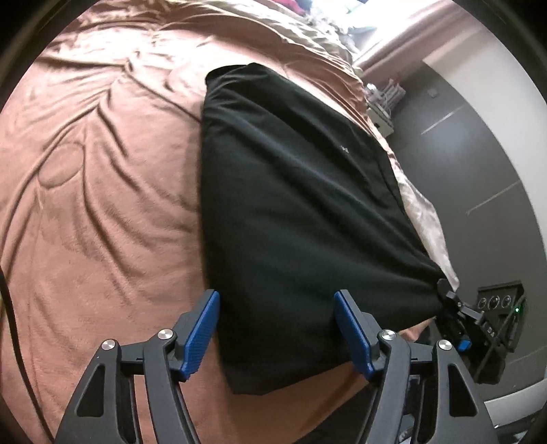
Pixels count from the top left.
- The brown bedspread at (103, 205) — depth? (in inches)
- Roughly 4.8 inches.
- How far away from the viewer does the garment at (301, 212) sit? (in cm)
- I'd say 14.1 centimeters.
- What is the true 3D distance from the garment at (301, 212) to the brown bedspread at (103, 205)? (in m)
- About 0.151 meters.
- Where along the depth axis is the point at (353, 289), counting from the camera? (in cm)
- It's about 12.9 centimeters away.
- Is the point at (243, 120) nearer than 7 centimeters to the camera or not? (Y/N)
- N
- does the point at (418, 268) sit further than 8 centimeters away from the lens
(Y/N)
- Y
